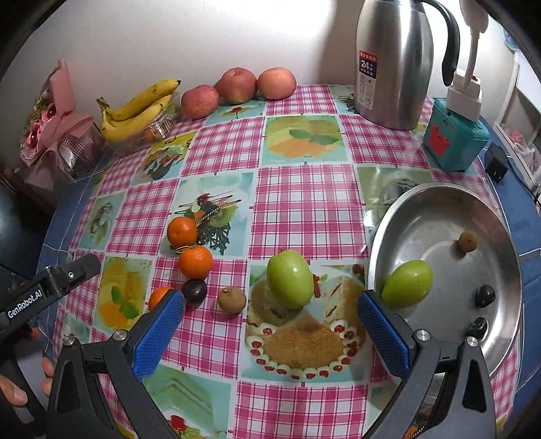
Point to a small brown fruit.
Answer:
[468, 240]

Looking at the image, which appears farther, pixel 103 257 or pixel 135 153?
pixel 135 153

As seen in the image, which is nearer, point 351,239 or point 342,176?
point 351,239

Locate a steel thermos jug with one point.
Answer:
(392, 60)

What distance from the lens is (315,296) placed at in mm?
182

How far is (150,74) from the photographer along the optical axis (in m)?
0.311

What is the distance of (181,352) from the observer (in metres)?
0.176

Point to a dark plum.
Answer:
(485, 295)

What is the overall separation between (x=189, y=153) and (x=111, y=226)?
183 mm

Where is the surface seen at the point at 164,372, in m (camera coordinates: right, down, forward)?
(-0.114, 0.153, 0.166)

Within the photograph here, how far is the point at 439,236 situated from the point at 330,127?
0.213 m

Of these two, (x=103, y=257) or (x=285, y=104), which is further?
(x=285, y=104)

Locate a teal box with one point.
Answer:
[456,138]

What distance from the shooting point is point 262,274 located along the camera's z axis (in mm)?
200

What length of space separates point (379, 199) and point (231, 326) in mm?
208

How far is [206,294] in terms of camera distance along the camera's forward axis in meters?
0.193

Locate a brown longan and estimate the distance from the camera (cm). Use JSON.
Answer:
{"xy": [232, 299], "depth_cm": 17.2}

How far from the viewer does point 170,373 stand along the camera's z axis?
0.542 feet

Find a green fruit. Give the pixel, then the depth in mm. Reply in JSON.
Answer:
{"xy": [407, 283], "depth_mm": 139}

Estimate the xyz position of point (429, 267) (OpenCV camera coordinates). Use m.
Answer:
(0.139, 0.031, 0.140)

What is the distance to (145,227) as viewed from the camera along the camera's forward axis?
0.257 m

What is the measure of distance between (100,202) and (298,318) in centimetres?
42.0

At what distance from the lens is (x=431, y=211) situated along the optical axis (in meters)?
0.181
